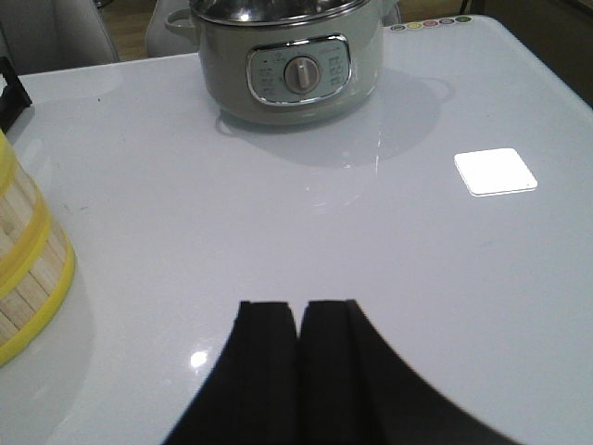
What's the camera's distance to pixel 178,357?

That's 36.9 centimeters.

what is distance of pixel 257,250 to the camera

About 43.8 centimeters.

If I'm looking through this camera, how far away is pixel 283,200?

Maybe 48.7 centimeters.

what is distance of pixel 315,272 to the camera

Roughly 40.9 centimeters.

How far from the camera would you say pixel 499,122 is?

Pixel 499,122 sits about 55.8 centimeters away.

